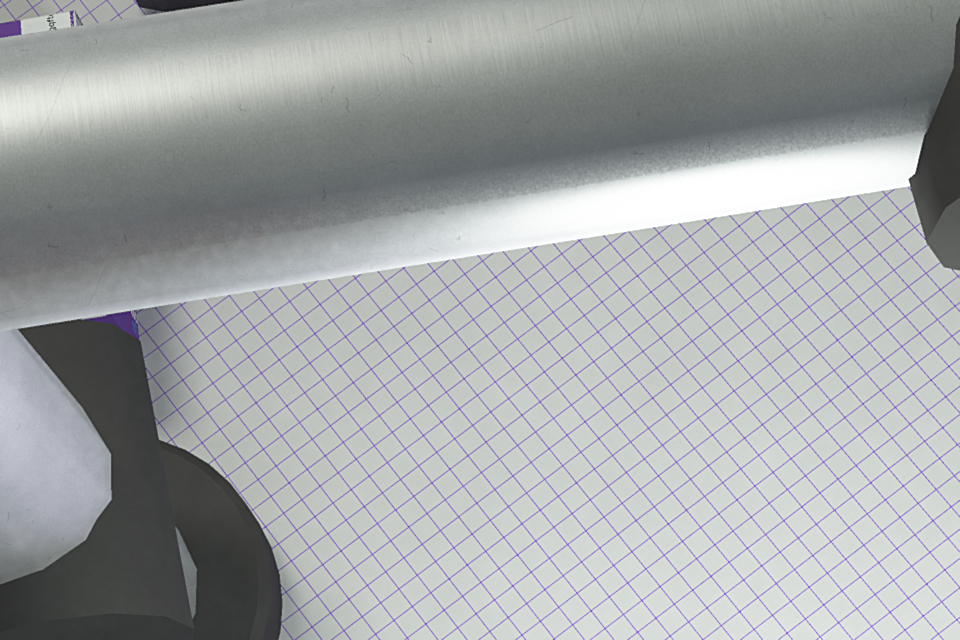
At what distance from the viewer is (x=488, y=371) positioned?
1.28m

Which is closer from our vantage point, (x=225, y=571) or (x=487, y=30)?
(x=487, y=30)

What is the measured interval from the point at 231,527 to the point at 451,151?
0.43m

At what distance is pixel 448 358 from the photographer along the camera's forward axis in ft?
4.22

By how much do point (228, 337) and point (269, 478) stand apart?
0.07 m

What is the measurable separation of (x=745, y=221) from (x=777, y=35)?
461mm

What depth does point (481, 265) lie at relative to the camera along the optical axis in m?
1.30

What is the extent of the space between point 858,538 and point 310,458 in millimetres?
228

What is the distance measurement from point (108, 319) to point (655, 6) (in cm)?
47.3

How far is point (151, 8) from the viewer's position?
1.36 metres

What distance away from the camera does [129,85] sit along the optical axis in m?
0.83

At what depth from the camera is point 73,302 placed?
846mm

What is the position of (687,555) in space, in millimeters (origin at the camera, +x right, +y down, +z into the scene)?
(84, 95, 1246)

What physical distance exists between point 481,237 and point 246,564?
40.8 centimetres

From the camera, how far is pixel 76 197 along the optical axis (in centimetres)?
82.5

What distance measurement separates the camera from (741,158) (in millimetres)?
842

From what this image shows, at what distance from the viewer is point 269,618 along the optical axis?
1.23 m

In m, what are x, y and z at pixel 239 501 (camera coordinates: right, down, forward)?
(-0.097, 0.073, 1.242)

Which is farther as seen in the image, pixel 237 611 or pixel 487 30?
pixel 237 611

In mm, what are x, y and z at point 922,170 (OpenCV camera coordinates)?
(122, -41, 853)
